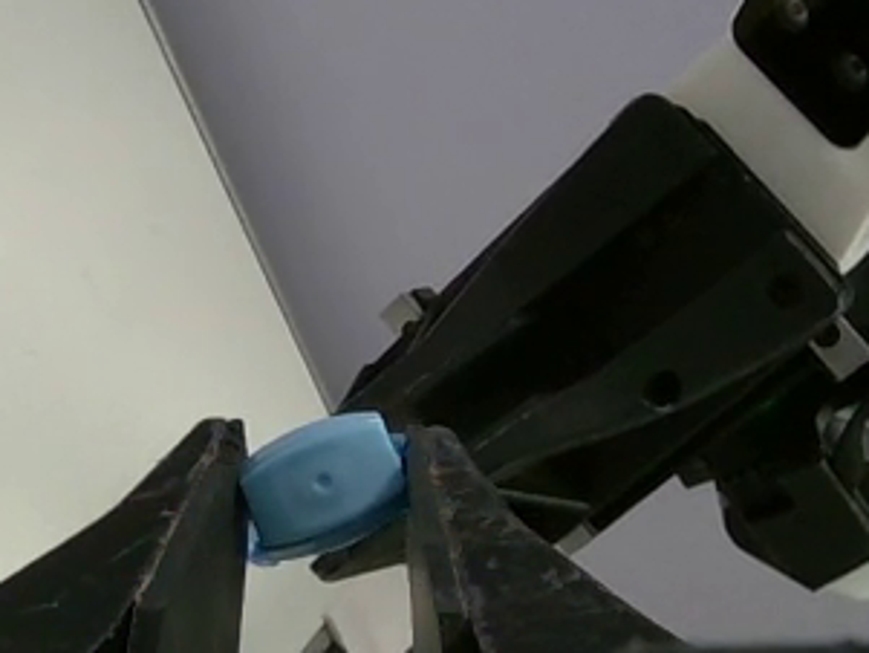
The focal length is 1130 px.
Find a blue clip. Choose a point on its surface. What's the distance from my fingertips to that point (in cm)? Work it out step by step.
Where the fingertips would meet: at (327, 446), depth ≈ 14.9 cm
Blue clip: at (321, 486), depth ≈ 12.4 cm
Ahead = object depth - fingertip depth = 12.4 - 14.9 = -2.5 cm
Right of the fingertips ≈ 0.0 cm
Down from the fingertips ≈ 0.2 cm
Total distance = sqrt(ahead^2 + right^2 + down^2) = sqrt((-2.5)^2 + 0.0^2 + 0.2^2) = 2.5 cm
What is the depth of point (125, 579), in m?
0.09
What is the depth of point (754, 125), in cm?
25.1
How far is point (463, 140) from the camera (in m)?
0.78
